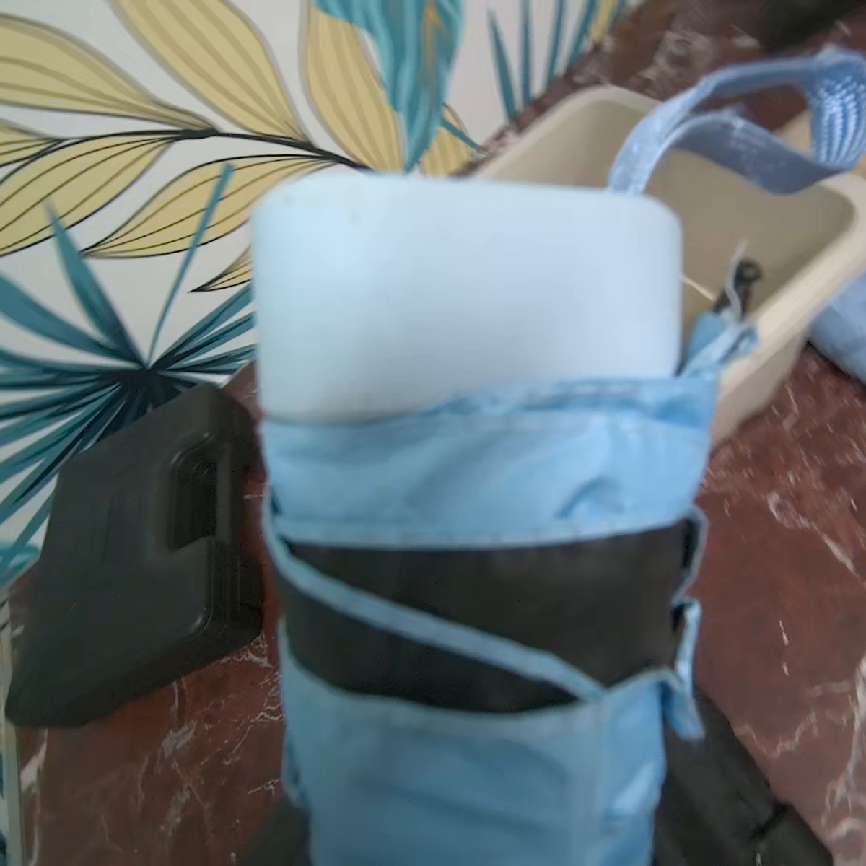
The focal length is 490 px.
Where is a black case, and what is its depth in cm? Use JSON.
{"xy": [141, 600], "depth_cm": 36.7}
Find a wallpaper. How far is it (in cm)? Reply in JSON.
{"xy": [36, 157], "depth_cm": 40.1}
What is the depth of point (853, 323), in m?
0.31
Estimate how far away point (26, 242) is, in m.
0.42
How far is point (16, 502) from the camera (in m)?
0.53
